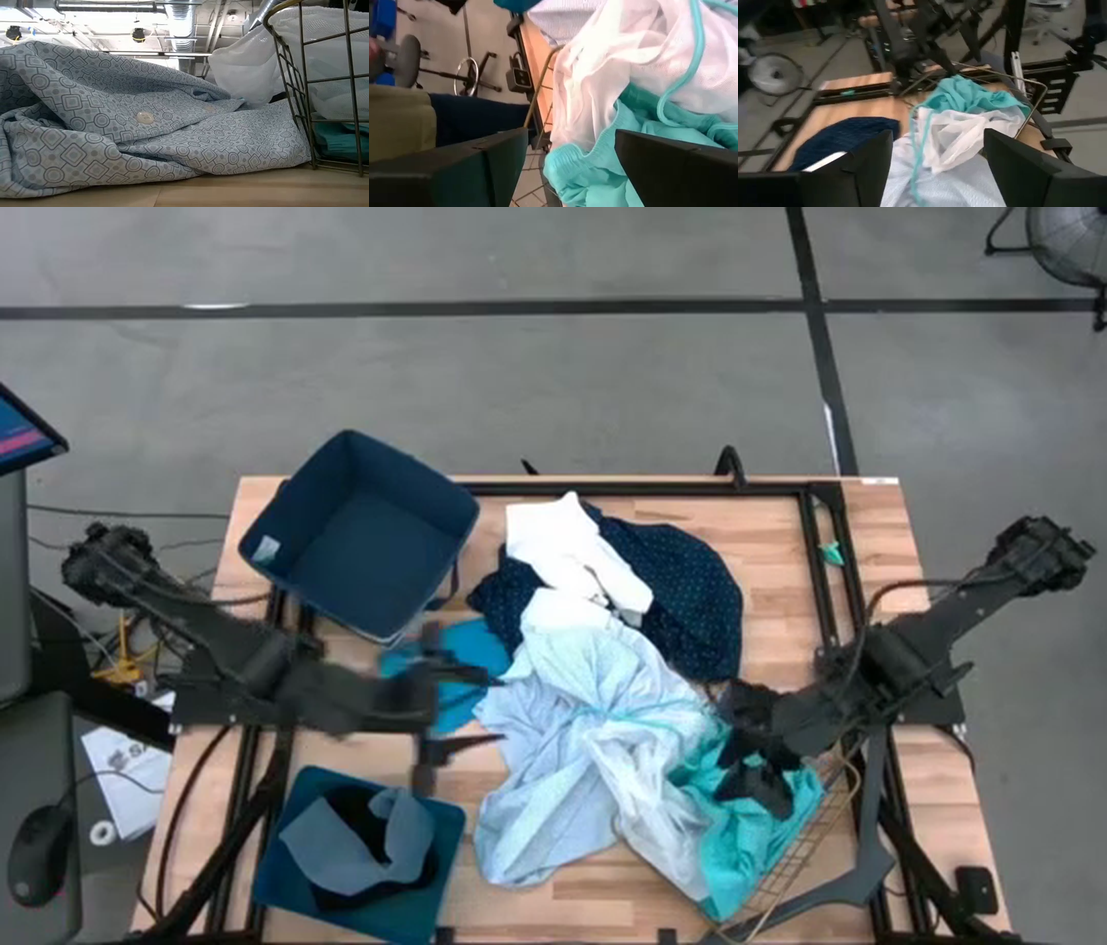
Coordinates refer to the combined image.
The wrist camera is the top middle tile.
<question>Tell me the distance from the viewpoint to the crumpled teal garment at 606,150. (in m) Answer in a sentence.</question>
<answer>Its depth is about 0.193 meters.</answer>
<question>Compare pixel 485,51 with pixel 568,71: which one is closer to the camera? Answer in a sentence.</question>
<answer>The closer one is pixel 568,71.</answer>
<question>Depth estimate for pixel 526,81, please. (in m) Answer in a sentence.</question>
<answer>It's roughly 0.408 meters from the lens.</answer>
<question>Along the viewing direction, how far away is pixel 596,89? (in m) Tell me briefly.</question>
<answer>Depth: 0.183 meters.</answer>
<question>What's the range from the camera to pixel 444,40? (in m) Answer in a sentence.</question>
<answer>I'd estimate 2.726 meters.</answer>
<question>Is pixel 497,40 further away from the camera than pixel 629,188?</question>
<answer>Yes</answer>
